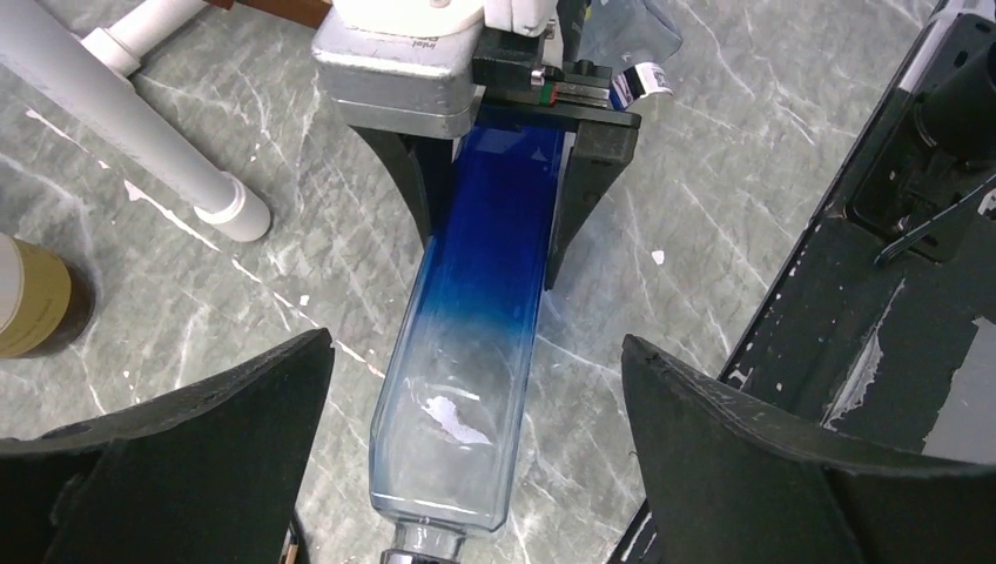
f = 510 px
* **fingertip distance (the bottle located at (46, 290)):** 12.6 inches
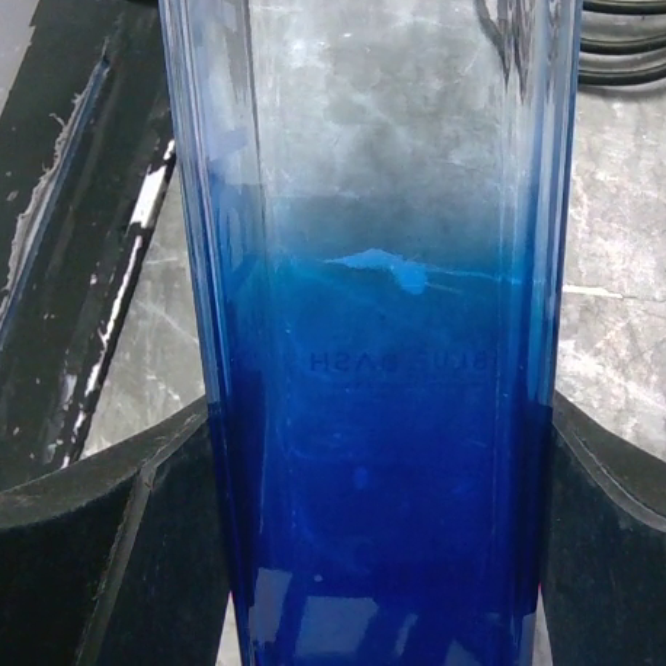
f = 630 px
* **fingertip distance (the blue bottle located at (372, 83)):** 3.0 inches
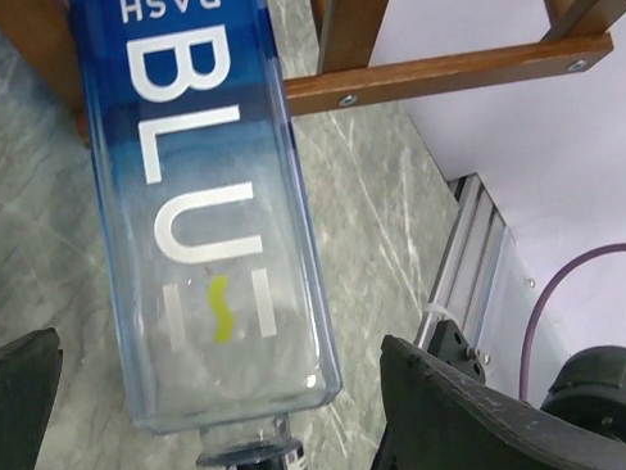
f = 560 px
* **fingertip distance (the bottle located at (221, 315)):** 0.3 inches
